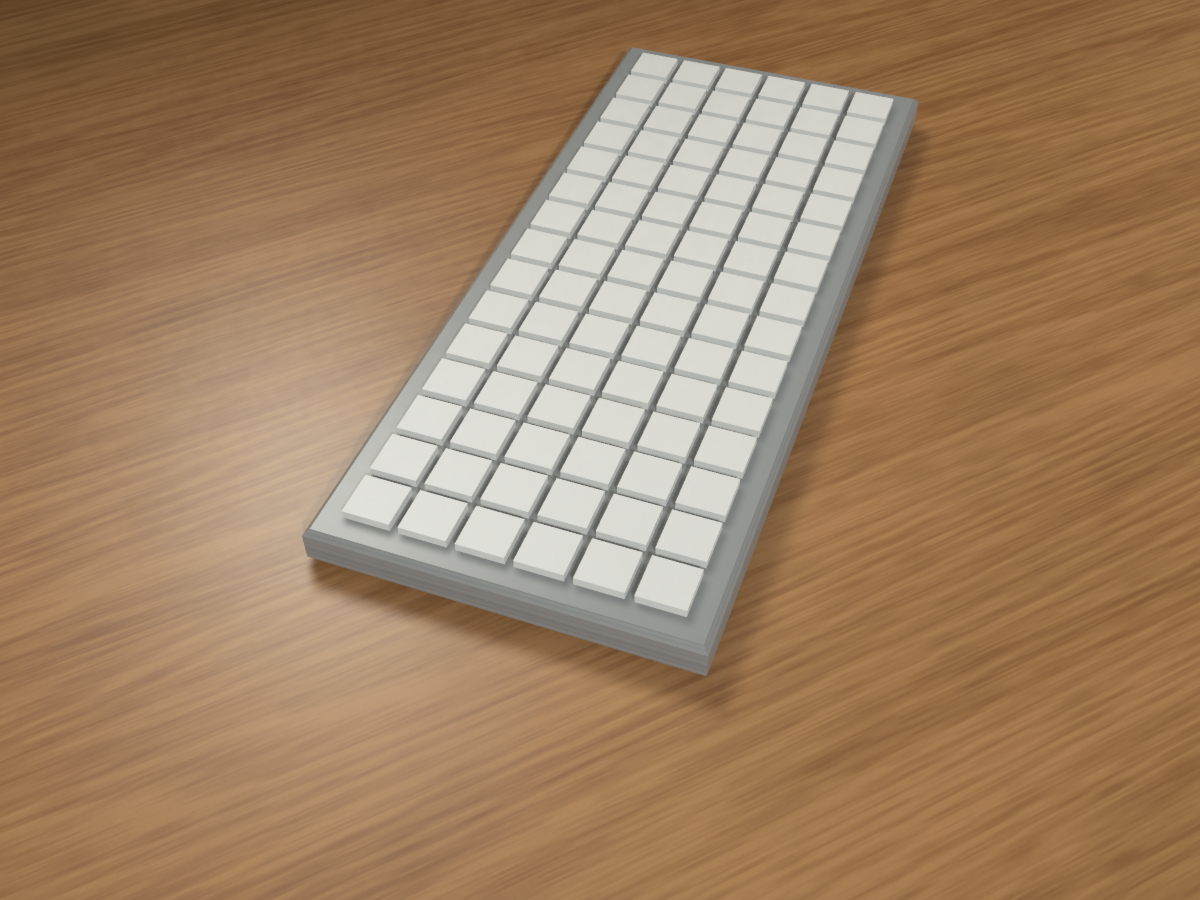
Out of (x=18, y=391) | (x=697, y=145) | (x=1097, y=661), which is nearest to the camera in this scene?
(x=1097, y=661)

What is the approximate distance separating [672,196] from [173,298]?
0.193 m

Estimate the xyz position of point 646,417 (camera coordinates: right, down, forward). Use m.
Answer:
(0.015, -0.011, 0.447)

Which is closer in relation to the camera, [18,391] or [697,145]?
[18,391]

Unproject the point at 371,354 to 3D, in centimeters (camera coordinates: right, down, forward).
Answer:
(-8.2, -3.4, 49.0)

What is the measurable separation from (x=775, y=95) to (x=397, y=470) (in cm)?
25.3

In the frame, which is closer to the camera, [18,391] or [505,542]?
[505,542]

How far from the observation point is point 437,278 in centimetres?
51.9

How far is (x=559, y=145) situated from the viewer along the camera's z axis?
579 millimetres

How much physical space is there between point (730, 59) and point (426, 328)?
221 millimetres

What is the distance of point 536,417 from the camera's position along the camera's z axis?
44.3cm

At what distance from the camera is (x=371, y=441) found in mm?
441

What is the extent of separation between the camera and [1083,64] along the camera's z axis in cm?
61.8

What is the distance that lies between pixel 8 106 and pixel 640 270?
12.23 inches

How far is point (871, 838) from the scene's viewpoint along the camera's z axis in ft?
1.177

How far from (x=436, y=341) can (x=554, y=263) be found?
58 mm

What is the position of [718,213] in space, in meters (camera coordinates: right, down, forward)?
(0.045, -0.090, 0.517)

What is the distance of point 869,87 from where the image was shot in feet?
1.991

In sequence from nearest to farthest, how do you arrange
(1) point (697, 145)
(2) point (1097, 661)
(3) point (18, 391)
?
(2) point (1097, 661) < (3) point (18, 391) < (1) point (697, 145)

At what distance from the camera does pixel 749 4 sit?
2.160 ft

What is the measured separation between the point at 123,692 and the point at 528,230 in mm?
223

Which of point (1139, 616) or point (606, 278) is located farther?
point (606, 278)

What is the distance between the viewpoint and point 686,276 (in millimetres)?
492
